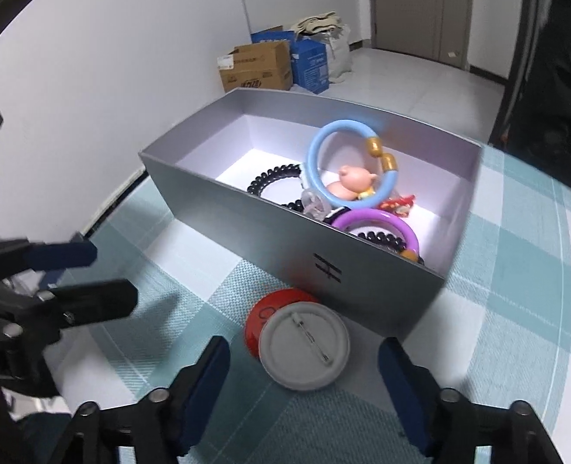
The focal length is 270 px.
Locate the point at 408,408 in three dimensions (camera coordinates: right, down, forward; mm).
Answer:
(38, 54, 64)

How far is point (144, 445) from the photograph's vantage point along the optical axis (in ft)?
0.14

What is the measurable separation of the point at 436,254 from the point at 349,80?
157.2cm

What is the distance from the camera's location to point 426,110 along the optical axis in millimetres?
1075

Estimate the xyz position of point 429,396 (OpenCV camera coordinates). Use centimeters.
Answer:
(4.3, 4.8, 6.0)

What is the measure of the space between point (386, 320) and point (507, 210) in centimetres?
14.8

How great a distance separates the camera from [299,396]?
4.13 inches

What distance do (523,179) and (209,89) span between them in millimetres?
1166

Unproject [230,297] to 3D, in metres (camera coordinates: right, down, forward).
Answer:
(-0.031, 0.036, 0.144)

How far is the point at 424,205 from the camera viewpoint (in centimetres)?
16.1

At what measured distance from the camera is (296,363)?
106 mm

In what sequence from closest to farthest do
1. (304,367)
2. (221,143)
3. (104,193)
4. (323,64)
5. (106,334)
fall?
(304,367), (106,334), (221,143), (104,193), (323,64)

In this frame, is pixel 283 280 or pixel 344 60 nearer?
pixel 283 280

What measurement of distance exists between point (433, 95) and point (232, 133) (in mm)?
1474

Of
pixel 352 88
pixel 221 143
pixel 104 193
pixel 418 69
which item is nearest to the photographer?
pixel 221 143

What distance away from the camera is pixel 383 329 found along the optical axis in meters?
0.11

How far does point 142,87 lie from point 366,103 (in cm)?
97.0

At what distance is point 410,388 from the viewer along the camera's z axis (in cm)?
6.6

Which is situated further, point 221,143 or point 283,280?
point 221,143

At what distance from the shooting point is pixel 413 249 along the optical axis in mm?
126

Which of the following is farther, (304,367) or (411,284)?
(304,367)

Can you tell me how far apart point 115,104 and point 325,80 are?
3.277 feet

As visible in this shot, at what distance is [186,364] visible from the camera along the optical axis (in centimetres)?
12.2
